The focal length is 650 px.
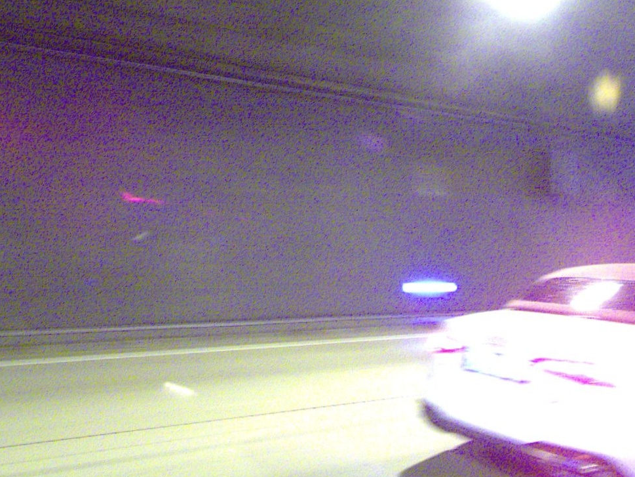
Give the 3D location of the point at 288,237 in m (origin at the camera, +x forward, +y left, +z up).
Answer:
(11.84, 0.54, 0.02)

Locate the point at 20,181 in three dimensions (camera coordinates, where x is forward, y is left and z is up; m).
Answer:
(9.41, 4.39, 0.81)

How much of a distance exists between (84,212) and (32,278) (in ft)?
4.05

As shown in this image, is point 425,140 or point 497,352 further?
point 425,140

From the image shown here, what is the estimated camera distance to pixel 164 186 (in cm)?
1063

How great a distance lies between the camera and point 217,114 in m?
11.2

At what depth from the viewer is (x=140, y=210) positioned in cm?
1035

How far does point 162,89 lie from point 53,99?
5.82 ft

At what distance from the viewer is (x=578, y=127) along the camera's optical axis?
16357mm

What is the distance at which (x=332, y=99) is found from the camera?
41.2ft

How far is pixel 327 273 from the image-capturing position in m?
12.3

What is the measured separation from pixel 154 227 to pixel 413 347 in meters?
8.07

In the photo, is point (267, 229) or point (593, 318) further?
point (267, 229)

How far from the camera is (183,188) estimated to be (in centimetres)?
1081

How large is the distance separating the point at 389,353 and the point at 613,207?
51.5ft

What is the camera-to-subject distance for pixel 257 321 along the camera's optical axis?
436 inches

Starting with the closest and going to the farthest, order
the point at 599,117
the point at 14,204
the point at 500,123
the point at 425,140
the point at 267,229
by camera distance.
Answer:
the point at 14,204 → the point at 267,229 → the point at 425,140 → the point at 500,123 → the point at 599,117

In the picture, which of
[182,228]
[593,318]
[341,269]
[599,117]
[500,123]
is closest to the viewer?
[593,318]

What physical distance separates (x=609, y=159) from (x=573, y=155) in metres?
1.51

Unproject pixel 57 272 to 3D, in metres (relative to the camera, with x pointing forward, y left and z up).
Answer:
(9.70, 3.96, -0.50)

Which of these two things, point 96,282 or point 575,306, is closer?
point 575,306

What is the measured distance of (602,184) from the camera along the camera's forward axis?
16.8 meters

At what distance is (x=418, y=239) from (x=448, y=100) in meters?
2.90
